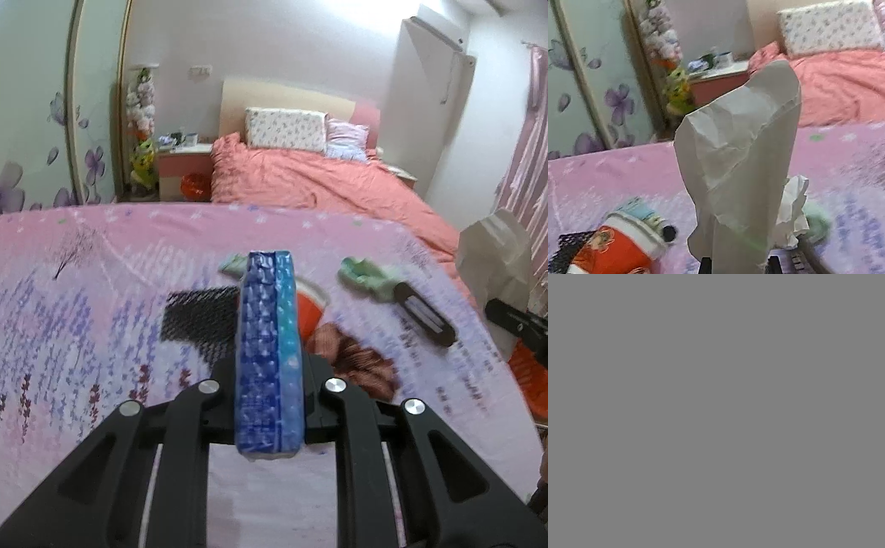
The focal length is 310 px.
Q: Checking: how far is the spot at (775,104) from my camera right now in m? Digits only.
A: 0.11
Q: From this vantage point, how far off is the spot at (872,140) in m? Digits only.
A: 0.39
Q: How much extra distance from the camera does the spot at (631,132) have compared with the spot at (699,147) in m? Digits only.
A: 1.98
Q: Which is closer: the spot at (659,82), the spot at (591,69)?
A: spot at (591,69)
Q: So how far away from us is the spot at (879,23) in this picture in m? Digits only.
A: 1.79
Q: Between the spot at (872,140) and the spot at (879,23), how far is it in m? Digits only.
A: 1.83
